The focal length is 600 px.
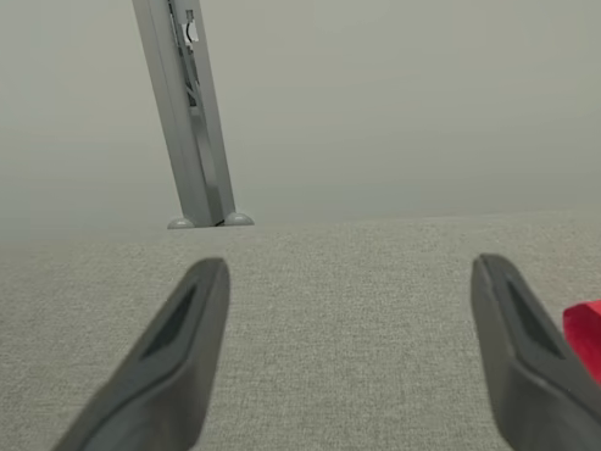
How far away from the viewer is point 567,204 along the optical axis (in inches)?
29.08

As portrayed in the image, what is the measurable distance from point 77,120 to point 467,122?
483 mm

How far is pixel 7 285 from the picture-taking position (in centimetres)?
44.2

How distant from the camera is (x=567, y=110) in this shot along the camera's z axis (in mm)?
688

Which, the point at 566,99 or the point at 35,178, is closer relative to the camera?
the point at 566,99

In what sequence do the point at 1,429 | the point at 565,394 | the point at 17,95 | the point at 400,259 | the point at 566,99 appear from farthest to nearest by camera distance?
the point at 17,95 → the point at 566,99 → the point at 400,259 → the point at 1,429 → the point at 565,394

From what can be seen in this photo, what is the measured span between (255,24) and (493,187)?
0.35 metres

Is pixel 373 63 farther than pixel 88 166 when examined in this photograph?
No

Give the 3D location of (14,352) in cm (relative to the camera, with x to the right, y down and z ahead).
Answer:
(-16.5, 7.3, 35.8)

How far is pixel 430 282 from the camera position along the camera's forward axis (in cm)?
38.6

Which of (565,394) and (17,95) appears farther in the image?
(17,95)

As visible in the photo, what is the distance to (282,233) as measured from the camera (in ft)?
1.59

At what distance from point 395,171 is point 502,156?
0.438ft

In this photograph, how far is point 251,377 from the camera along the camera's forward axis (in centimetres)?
31.5

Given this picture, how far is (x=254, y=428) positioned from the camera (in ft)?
0.93

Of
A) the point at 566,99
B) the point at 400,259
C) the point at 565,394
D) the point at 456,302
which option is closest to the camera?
the point at 565,394

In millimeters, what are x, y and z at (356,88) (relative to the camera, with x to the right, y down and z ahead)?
(67, -164, 716)

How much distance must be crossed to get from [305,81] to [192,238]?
0.30 metres

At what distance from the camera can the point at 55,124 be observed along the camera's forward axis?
30.73 inches

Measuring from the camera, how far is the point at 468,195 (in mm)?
758

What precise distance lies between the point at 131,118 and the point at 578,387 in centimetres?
74.9

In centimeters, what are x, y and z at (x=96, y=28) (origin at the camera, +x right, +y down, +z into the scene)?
(-23.7, -23.0, 71.8)

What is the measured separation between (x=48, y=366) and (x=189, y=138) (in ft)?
1.56
